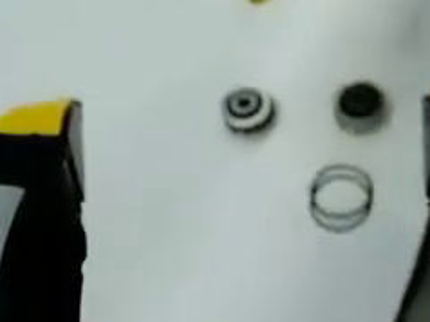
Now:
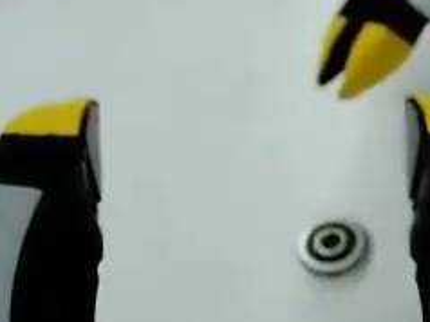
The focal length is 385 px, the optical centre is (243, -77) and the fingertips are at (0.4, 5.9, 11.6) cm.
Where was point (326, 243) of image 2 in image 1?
[240, 105]
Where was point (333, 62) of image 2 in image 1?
out of view
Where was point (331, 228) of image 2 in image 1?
[248, 94]
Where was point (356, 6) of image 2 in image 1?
out of view
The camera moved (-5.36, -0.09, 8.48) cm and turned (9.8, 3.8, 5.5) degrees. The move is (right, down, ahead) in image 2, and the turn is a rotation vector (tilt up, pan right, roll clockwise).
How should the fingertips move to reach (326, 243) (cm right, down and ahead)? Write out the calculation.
Match in image 1: (240, 105)
Lens distortion: too large to triangulate
Estimated depth: about 16.7 cm
Right of the camera: about 5.0 cm
Down from the camera: about 19.1 cm
Offset = (right, down, depth) - fingertips = (5.0, 19.1, 16.7) - (0.4, 5.9, 11.6) = (4.6, 13.2, 5.1) cm
If I closed now, would that point be between the fingertips? no
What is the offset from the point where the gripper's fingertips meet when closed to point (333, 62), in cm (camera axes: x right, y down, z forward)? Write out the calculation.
Match in image 1: out of view, so can't triangulate
Estimated depth: about 23.3 cm
Right of the camera: about 5.8 cm
Down from the camera: about 9.0 cm
Offset = (right, down, depth) - fingertips = (5.8, 9.0, 23.3) - (0.4, 5.9, 11.6) = (5.4, 3.1, 11.7) cm
If I closed now, would that point be between the fingertips? no
